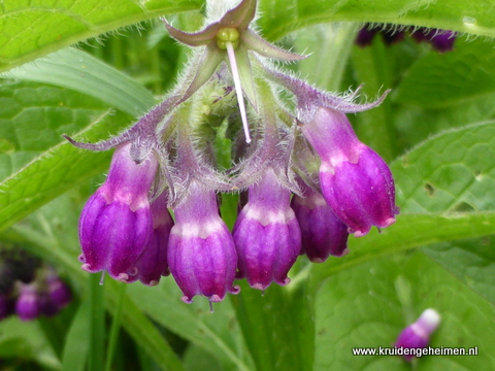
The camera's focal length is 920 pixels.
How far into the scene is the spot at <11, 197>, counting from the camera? The spot at <11, 197> lies at roughly 12.2 cm from the camera.
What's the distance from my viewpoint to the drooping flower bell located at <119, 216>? The z-distance from the camera to the drooping flower bell located at <119, 216> is 10.9 cm.
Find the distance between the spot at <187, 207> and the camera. The spot at <187, 207> lies at roughly 11.3 cm from the camera.
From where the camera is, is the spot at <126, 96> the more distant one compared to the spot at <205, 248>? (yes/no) yes
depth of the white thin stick From the viewpoint of this photo, the white thin stick is 10.7 cm away.
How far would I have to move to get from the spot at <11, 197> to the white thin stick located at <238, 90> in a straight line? The real-world distance between the spot at <11, 197> and the white thin stick located at <238, 90> is approximately 3.6 cm.
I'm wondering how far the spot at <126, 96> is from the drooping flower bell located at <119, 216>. The vector from the drooping flower bell located at <119, 216> to the spot at <126, 96> has a length of 3.4 cm.
